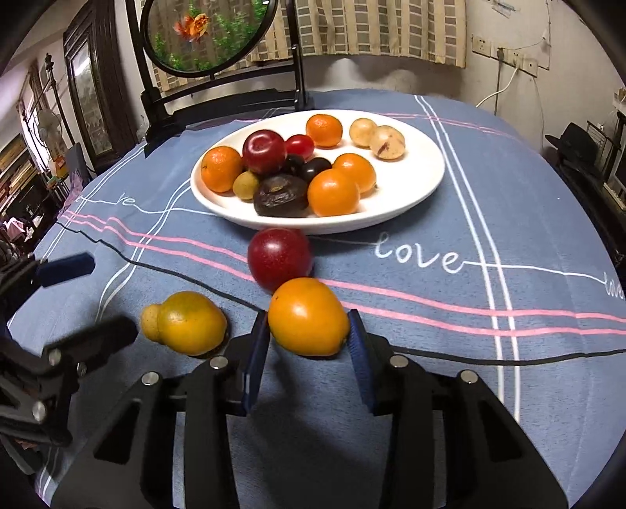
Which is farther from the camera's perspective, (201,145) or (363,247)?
(201,145)

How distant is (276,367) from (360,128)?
0.831 feet

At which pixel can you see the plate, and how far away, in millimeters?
[411,200], 146 millimeters

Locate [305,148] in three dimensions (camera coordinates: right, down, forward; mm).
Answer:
(-4, -113, 237)

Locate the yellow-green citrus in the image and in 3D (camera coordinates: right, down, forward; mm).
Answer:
[192,323], at (-64, 37, 115)

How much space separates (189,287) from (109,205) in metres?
0.277

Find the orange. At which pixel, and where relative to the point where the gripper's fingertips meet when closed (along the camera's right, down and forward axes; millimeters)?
[308, 316], offset (-2, -10, -24)

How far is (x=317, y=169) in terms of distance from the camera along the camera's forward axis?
19.4 cm

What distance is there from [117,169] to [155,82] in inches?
39.51

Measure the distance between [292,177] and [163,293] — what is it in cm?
13.8

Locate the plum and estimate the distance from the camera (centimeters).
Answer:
[280,264], 13.2 centimeters

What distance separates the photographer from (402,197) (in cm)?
18.3

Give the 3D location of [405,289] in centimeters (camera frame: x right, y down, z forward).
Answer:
(6.0, 2.1, 14.1)

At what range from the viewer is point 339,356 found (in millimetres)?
120

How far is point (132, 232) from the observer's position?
0.717ft

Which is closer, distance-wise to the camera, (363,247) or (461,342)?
(461,342)

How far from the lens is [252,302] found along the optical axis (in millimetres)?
148

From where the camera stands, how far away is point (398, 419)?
5.3 centimetres

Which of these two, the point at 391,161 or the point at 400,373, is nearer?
the point at 400,373

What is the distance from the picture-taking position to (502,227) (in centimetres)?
15.5

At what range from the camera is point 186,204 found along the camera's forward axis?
23.2cm
